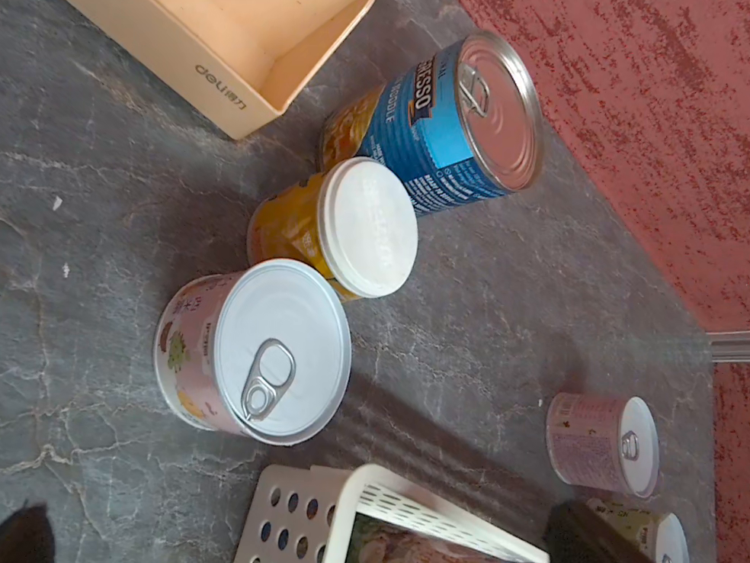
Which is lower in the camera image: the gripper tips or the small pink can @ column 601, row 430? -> the gripper tips
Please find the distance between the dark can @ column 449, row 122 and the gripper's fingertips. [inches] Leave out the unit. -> 8.3
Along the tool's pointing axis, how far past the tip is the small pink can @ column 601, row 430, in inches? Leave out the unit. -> 9.9
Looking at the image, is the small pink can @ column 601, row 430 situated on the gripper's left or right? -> right
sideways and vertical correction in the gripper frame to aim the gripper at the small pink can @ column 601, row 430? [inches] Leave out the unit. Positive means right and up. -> 9.9, -9.4
